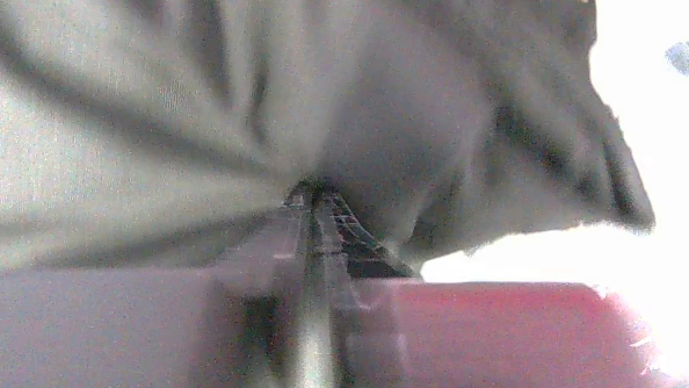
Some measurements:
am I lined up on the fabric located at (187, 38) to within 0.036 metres no
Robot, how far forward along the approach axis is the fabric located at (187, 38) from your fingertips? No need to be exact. 4 centimetres
